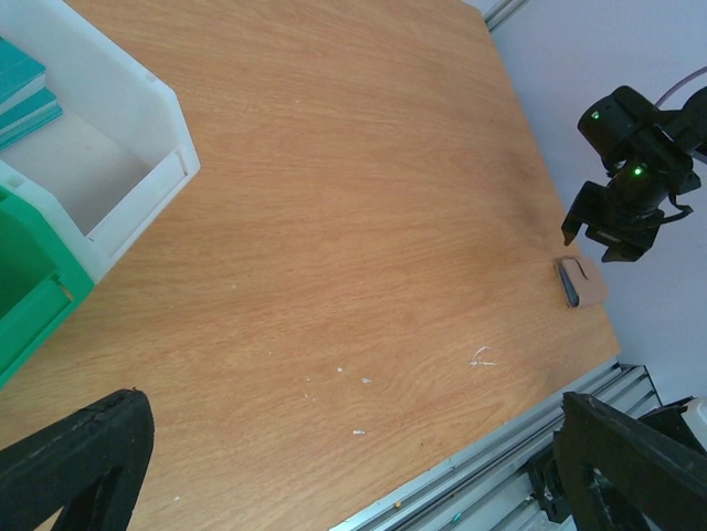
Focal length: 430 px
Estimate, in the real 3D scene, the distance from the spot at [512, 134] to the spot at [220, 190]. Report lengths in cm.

56.4 centimeters

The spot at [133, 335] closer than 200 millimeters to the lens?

no

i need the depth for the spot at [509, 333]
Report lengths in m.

0.549 meters

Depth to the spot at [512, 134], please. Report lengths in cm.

74.6 centimeters

